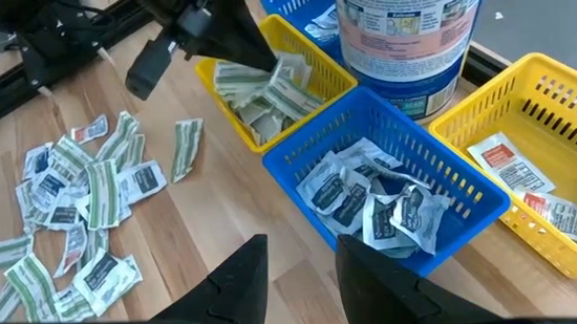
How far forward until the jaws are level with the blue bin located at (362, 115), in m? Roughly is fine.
0.22 m

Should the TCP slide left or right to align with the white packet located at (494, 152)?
right

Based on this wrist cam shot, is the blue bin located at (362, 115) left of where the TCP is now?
no

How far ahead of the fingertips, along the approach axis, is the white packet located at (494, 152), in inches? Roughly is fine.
7 in

